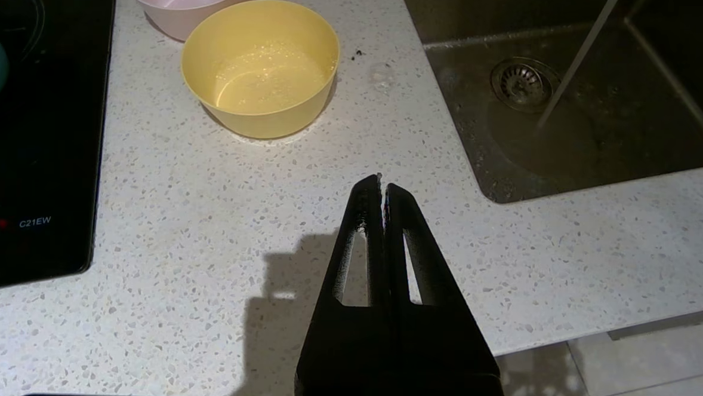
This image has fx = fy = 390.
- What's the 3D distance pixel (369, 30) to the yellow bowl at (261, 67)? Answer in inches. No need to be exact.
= 5
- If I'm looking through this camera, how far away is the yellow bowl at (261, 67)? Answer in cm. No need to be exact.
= 34
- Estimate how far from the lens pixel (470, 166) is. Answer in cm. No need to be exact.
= 31
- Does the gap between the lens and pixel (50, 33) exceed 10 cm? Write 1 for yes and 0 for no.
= 1
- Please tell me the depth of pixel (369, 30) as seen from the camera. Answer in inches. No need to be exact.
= 15
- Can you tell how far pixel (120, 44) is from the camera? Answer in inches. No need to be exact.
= 14
